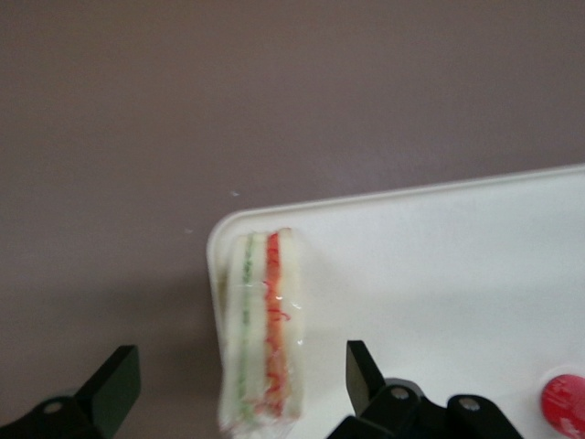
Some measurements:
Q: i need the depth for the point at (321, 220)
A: 30.3 centimeters
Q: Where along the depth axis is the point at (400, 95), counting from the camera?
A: 31.4 centimeters
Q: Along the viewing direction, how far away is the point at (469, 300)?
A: 30.3 centimeters
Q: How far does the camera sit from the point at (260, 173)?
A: 30.5 centimeters
